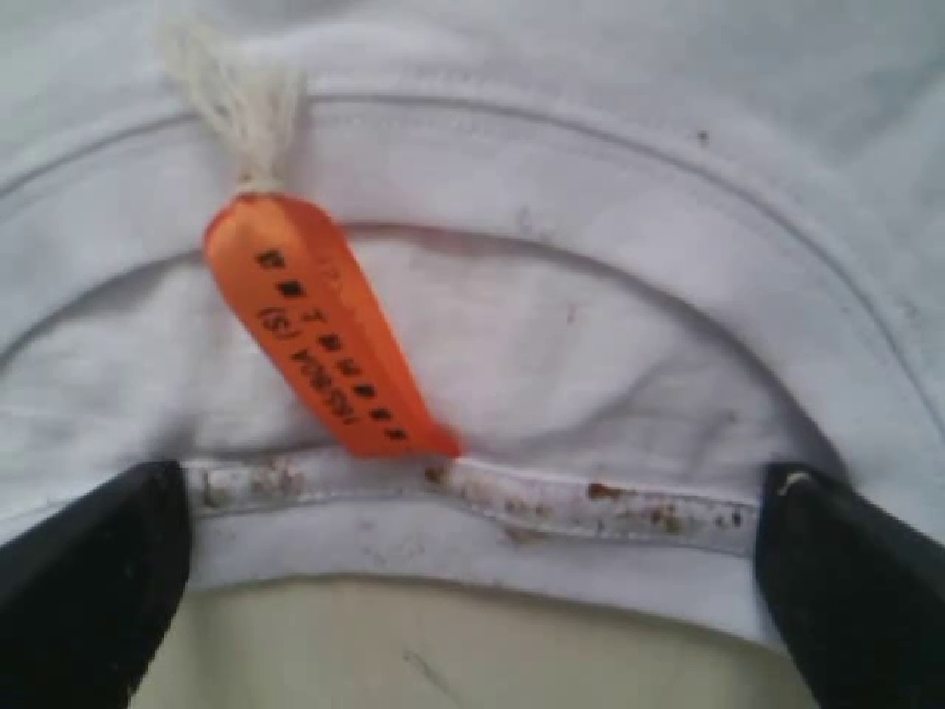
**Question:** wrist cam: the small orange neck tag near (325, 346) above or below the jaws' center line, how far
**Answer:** 33 millimetres up relative to the gripper axis.

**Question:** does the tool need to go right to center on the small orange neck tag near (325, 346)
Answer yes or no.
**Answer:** No

